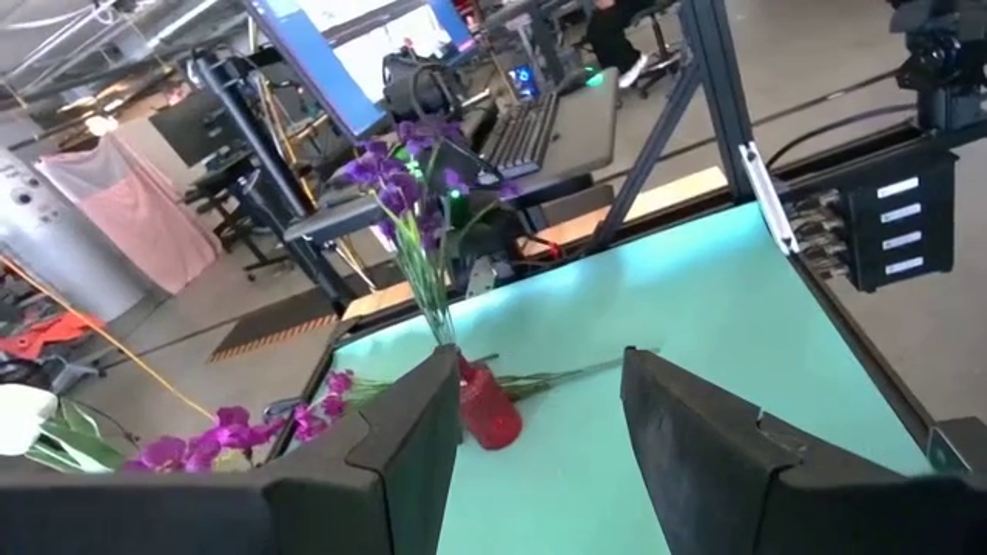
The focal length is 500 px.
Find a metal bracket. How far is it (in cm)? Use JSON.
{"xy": [773, 210], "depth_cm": 61.2}
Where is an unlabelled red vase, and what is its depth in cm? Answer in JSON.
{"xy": [488, 410], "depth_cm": 53.6}
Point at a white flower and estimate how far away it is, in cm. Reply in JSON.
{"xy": [28, 403], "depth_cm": 39.2}
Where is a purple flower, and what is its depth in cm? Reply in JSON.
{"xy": [306, 415], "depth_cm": 74.7}
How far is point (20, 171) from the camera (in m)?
4.592
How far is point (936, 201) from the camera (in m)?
0.640
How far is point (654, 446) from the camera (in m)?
0.089
